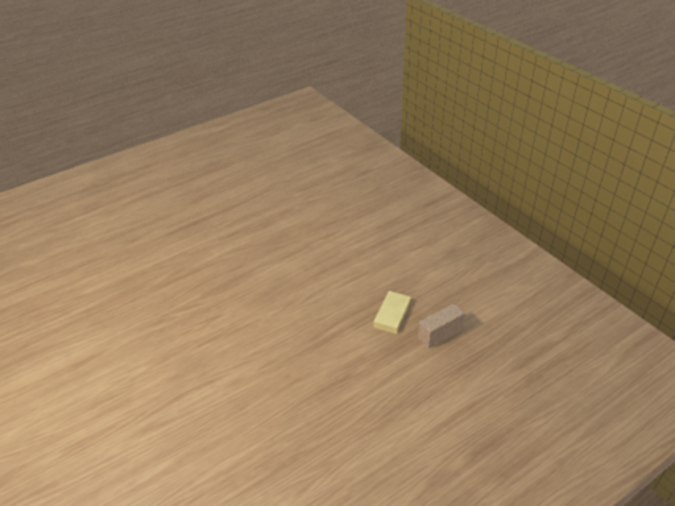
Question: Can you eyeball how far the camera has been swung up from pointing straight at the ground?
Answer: roughly 48 deg

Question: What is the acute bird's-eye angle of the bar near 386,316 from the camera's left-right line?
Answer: roughly 67 deg

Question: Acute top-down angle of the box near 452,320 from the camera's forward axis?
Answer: roughly 59 deg

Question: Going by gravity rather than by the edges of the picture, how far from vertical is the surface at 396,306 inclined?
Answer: roughly 89 deg

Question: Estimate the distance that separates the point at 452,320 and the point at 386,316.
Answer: roughly 0.090 meters

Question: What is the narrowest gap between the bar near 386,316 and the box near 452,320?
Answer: roughly 0.029 meters

